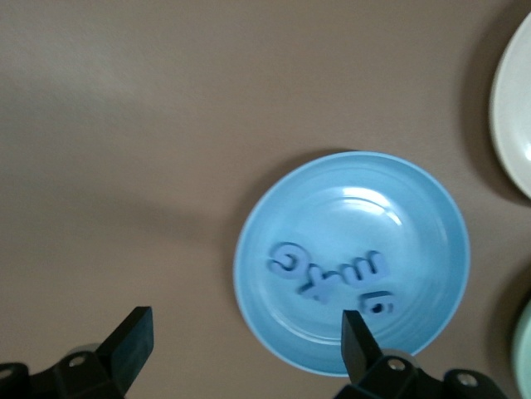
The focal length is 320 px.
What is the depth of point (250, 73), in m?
0.260
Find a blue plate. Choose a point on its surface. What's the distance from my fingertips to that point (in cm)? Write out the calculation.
Where the fingertips would meet: pixel (247, 324), depth ≈ 16.4 cm
Blue plate: pixel (358, 230), depth ≈ 28.3 cm
Ahead = object depth - fingertip depth = 28.3 - 16.4 = 11.9 cm
Right of the fingertips ≈ 9.0 cm
Down from the fingertips ≈ -3.8 cm
Distance = √(ahead² + right² + down²) = √(11.9² + 9.0² + (-3.8)²) = 15.4 cm
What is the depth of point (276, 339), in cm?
28.0
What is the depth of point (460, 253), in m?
0.271
